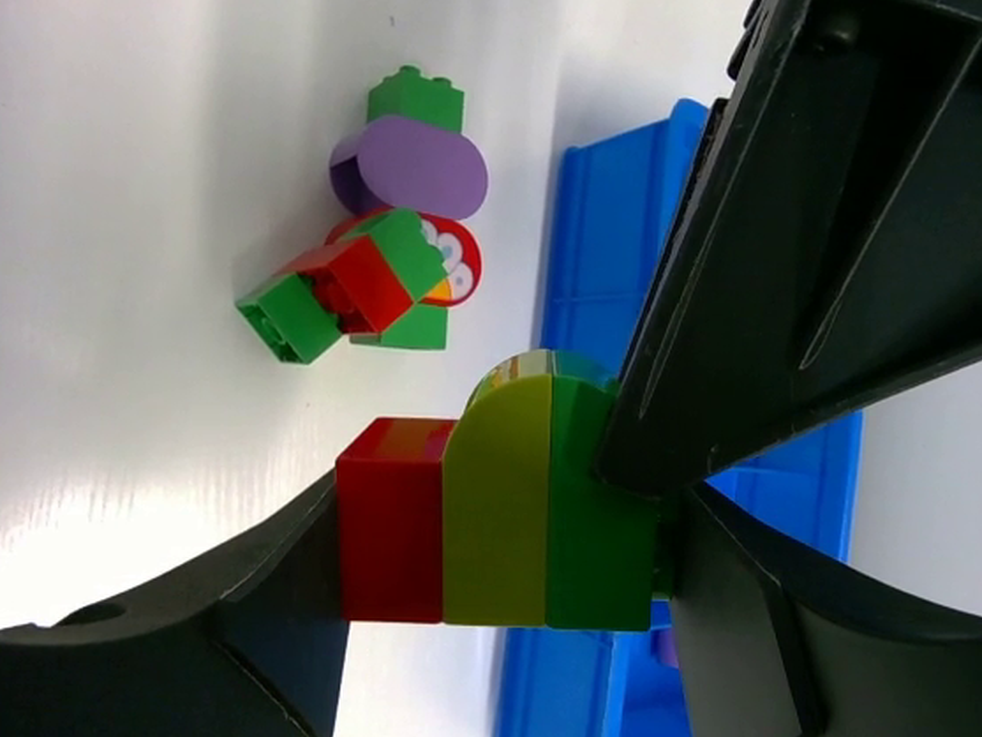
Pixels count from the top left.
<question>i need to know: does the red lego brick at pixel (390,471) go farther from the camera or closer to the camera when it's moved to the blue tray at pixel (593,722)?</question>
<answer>farther</answer>
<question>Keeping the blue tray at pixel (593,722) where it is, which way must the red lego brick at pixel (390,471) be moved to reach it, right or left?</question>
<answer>right</answer>
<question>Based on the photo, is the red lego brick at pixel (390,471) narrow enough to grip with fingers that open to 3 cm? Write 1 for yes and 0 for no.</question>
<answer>1</answer>
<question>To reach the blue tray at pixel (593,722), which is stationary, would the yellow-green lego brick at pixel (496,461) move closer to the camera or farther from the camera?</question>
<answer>farther</answer>
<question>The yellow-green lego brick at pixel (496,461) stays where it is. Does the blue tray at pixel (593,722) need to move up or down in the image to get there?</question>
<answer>up</answer>
